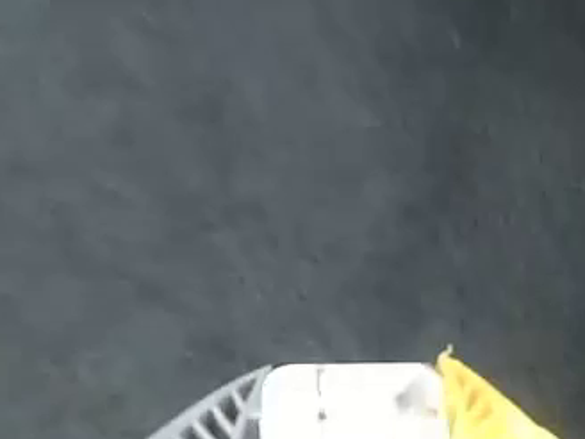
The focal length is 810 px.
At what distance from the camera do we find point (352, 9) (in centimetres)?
22.7

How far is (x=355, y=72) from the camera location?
0.23 m

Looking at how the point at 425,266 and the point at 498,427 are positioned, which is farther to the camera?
the point at 425,266

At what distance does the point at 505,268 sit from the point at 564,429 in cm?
5.2

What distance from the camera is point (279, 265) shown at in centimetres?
24.1

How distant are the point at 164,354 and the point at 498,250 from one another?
105 millimetres

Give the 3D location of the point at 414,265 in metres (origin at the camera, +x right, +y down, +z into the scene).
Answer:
(0.036, 0.013, 0.235)

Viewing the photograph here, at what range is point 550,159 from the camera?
0.23 meters

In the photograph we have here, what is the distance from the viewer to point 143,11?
235 millimetres

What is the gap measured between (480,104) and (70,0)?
11.9 cm

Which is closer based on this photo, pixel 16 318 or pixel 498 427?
pixel 498 427

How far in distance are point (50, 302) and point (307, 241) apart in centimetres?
8.2

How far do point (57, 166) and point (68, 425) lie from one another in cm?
8.1

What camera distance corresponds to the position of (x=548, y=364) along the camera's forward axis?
9.18 inches

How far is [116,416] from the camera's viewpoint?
0.26 m

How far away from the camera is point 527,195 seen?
22.7cm

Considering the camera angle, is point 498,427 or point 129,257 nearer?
point 498,427

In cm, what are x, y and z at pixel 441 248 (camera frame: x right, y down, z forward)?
(4.3, 0.8, 23.3)

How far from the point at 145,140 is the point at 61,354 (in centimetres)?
7.2

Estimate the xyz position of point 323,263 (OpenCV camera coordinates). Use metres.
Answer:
(0.009, 0.013, 0.239)

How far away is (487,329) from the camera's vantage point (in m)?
0.23
